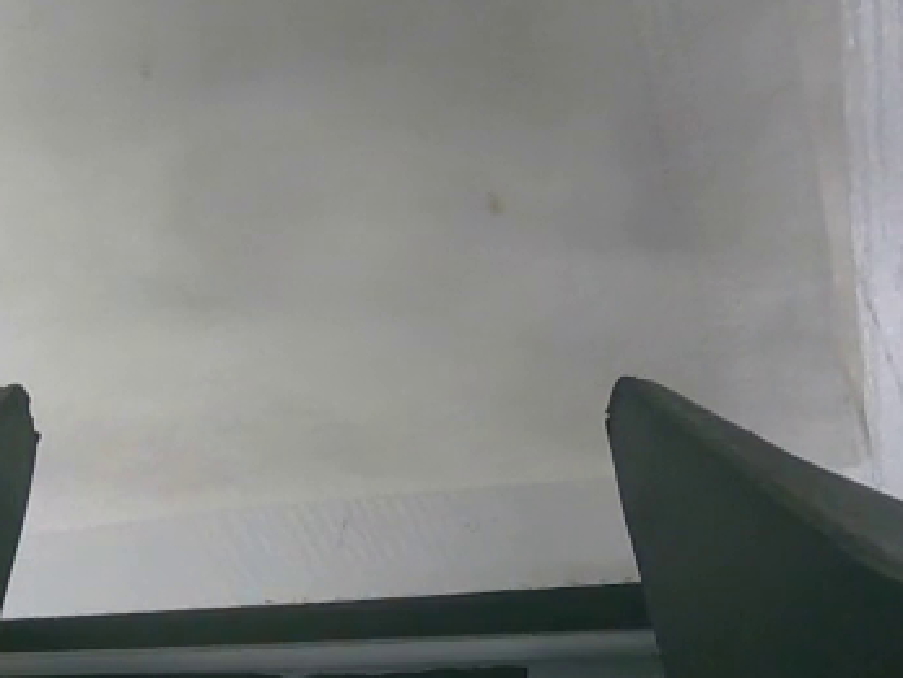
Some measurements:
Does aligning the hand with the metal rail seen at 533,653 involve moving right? yes
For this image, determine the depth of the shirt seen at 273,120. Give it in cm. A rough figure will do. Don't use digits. seventeen centimetres
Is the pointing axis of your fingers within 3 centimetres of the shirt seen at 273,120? yes
